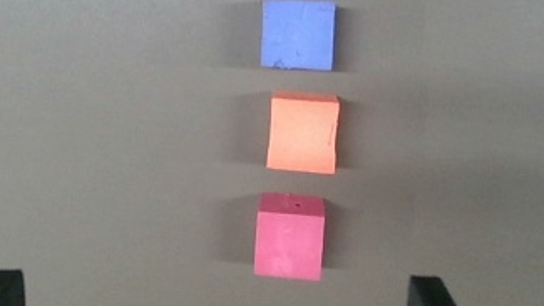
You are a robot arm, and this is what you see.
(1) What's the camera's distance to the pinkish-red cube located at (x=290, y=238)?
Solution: roughly 0.578m
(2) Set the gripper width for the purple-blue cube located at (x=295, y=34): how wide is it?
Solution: roughly 0.063m
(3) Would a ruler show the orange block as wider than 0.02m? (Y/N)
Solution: Y
